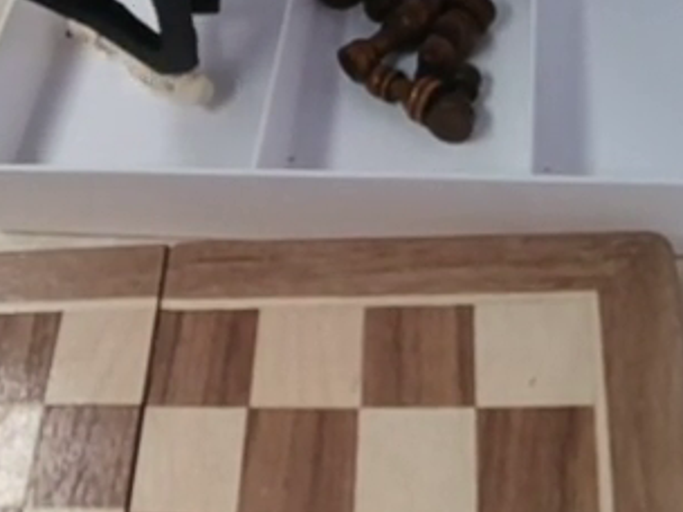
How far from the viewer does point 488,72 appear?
38.8cm

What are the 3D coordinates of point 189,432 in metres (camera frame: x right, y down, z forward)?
(-0.040, 0.047, 0.300)

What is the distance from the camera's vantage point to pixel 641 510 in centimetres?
27.4

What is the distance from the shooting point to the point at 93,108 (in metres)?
0.40

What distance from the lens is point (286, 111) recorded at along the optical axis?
382 millimetres

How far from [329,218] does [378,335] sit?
0.05 metres

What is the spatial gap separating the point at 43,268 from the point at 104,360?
0.133 ft

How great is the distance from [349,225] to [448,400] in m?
0.07

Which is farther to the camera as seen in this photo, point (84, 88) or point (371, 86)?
point (84, 88)

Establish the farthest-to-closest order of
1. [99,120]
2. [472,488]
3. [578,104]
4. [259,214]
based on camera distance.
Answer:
1. [99,120]
2. [578,104]
3. [259,214]
4. [472,488]

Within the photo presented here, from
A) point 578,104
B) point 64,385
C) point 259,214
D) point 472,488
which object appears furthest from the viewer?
point 578,104

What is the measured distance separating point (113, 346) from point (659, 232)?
0.16m

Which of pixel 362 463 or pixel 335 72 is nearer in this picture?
pixel 362 463

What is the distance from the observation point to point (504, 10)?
0.40m

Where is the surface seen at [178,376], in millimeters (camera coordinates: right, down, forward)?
(-44, 33, 310)

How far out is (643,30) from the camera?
391 millimetres

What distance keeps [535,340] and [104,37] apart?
16.8cm

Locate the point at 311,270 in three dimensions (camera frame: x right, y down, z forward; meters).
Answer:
(-0.009, 0.004, 0.324)

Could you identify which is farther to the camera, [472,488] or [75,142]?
[75,142]

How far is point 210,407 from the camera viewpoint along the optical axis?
303 mm

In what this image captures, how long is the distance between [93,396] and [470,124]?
5.84 inches

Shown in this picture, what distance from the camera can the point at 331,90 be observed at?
39.3 cm

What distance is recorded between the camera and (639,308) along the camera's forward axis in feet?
1.00
